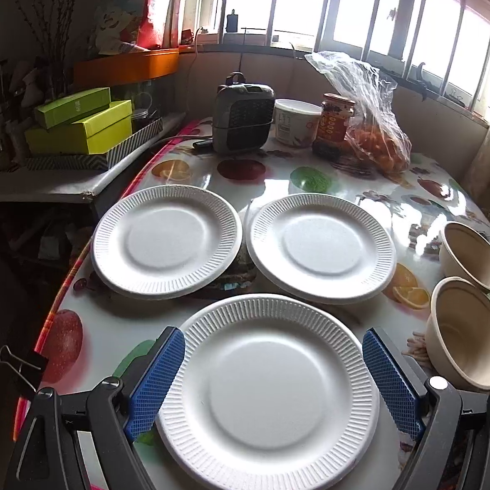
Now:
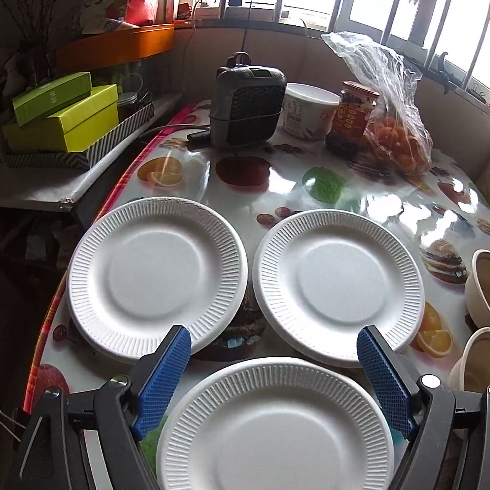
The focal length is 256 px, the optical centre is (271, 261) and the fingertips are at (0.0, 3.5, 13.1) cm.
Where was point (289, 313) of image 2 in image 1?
[277, 265]
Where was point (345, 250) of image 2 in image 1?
[325, 222]
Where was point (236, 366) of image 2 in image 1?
[229, 299]
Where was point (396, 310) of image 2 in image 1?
[369, 267]
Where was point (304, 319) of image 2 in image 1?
[290, 269]
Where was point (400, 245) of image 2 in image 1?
[373, 218]
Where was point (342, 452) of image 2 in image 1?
[327, 382]
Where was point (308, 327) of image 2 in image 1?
[293, 275]
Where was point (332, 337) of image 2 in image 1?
[314, 282]
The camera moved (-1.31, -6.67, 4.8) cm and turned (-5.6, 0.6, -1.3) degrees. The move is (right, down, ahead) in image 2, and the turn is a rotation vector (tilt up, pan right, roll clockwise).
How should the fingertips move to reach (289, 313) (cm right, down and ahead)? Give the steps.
In image 1: (277, 265)
Lens distortion: small
Corrected for the turn = (277, 265) rotated by (5.6, -0.6, 1.3) degrees = (275, 240)
Disparity in y = 240 − 313 = -73 px
Pixels from centre = 240 − 261 = -21 px
Depth = (focal length × move down − pixels from centre × move ahead) ÷ disparity = (256 × (-6.67) − (-21) × 4.8) ÷ (-73) = (-1707.52 − (-100.8)) ÷ (-73) = -1606.72 ÷ (-73) = 22.0 cm
Right of the camera = (x − centre x) × depth ÷ focal length = (289 − 271) × 22.0 ÷ 256 = 1.5 cm
Down from the camera = (y − centre y) × depth ÷ focal length = (313 − 261) × 22.0 ÷ 256 = 4.5 cm
Offset = (right, down, depth) − fingertips = (1.5, 4.5, 22.0) − (0.0, 3.5, 13.1) = (1.5, 1.0, 8.9) cm
Between the fingers? no
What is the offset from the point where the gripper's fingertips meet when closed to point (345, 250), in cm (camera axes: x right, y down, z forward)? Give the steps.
In image 1: (325, 222)
Lens distortion: small
Corrected for the turn = (325, 222) rotated by (5.6, -0.6, 1.3) degrees = (324, 197)
Disparity in y = 197 − 250 = -53 px
Pixels from centre = 197 − 261 = -64 px
Depth = (focal length × move down − pixels from centre × move ahead) ÷ disparity = (256 × (-6.67) − (-64) × 4.8) ÷ (-53) = (-1707.52 − (-307.2)) ÷ (-53) = -1400.32 ÷ (-53) = 26.4 cm
Right of the camera ≈ 7.9 cm
Down from the camera ≈ -1.2 cm
Offset = (right, down, depth) − fingertips = (7.9, -1.2, 26.4) − (0.0, 3.5, 13.1) = (7.9, -4.7, 13.3) cm
Between the fingers? no
